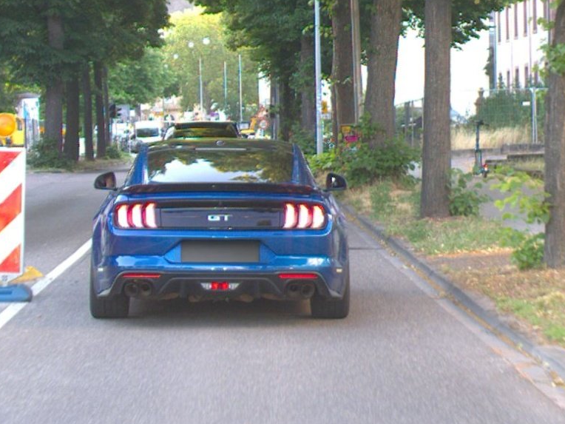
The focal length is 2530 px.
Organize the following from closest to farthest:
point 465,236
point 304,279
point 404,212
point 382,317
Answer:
point 304,279 → point 382,317 → point 465,236 → point 404,212

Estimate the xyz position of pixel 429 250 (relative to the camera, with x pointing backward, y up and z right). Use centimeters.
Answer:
(-2710, -41, 157)

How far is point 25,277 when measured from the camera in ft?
75.0

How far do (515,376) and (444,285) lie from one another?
7.70m

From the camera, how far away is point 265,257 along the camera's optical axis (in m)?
17.5

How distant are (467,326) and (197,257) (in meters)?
2.12

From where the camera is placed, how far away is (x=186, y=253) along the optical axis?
17568mm

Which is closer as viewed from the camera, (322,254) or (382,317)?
(322,254)

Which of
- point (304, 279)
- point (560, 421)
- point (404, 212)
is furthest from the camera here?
point (404, 212)

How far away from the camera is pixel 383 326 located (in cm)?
1826

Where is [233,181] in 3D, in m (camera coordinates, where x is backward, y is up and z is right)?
(-17.75, 0.21, -0.35)

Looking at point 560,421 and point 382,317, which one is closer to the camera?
point 560,421

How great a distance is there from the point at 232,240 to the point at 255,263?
24 centimetres

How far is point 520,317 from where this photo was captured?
18191 mm

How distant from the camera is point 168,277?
57.2 feet

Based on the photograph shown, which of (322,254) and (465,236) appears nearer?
(322,254)

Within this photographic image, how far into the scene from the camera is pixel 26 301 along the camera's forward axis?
20727 mm

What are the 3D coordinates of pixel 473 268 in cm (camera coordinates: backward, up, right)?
(-2325, -51, 176)

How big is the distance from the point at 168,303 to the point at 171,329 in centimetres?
22

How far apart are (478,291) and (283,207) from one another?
13.7 ft

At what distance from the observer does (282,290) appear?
17556 mm

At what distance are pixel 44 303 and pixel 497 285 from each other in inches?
148

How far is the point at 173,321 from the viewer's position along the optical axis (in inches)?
734
